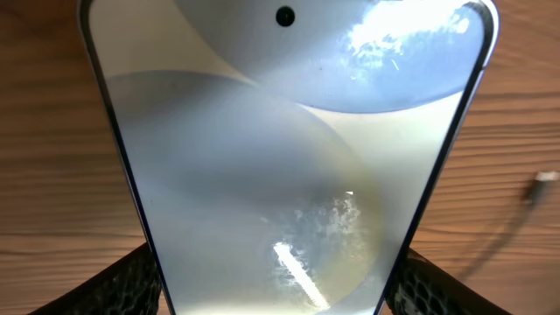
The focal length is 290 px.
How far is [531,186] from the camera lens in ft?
0.726

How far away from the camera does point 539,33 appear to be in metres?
0.152

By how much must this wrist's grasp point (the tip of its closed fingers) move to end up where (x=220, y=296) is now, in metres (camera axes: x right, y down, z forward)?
(-0.018, 0.010, -0.005)

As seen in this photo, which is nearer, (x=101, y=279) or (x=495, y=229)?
(x=101, y=279)

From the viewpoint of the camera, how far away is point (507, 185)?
8.39 inches

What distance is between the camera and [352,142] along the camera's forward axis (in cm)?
6.3

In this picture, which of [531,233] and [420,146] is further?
[531,233]

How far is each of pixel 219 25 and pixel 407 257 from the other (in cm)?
7.9

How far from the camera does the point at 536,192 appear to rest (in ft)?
0.744

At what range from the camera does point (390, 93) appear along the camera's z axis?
57mm

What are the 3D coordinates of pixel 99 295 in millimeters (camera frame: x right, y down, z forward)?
(-40, 30, 62)

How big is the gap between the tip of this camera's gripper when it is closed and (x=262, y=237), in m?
0.022

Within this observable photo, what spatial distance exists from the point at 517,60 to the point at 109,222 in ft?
0.783

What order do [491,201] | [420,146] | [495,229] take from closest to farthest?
[420,146]
[491,201]
[495,229]

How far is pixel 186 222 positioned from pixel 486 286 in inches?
13.60

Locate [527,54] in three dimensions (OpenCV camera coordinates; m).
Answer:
(0.137, -0.058, 0.157)

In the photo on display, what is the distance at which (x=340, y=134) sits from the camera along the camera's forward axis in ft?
0.203

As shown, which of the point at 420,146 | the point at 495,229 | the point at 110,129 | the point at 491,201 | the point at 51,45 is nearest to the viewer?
the point at 420,146

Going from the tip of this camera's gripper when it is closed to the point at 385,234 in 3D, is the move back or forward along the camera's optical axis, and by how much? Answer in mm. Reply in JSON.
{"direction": "back", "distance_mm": 19}

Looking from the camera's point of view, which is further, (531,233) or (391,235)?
(531,233)

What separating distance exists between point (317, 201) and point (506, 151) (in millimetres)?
191

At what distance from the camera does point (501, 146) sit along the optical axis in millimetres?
190

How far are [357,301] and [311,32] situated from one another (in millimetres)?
80

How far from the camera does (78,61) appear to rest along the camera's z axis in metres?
0.108

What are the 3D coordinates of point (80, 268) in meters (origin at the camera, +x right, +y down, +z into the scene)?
(-0.112, 0.061, 0.157)

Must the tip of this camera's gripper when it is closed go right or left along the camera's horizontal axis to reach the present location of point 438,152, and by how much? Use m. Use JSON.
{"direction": "right", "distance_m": 0.036}

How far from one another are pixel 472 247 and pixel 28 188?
1.027 ft
